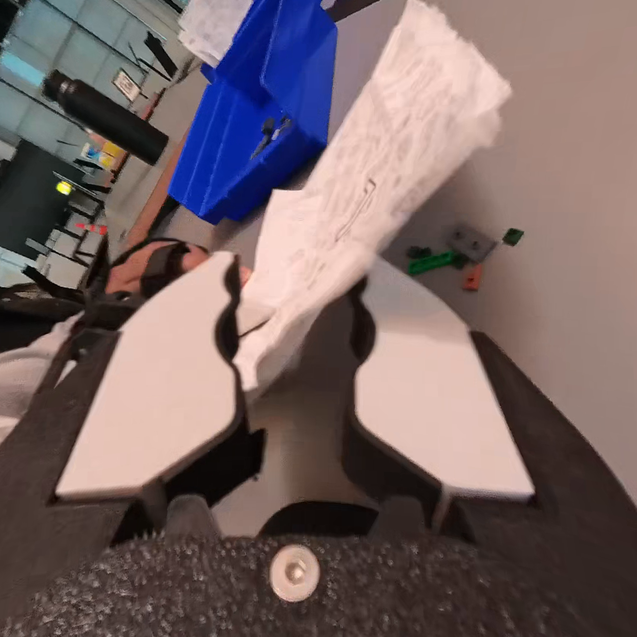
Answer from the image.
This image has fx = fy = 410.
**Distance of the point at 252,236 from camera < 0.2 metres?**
no

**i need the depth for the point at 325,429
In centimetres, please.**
28.4 centimetres

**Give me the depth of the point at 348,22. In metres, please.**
0.546 metres

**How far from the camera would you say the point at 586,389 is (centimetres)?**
18.0 centimetres

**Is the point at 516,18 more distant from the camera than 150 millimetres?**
yes

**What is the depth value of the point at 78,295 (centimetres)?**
434.5 centimetres

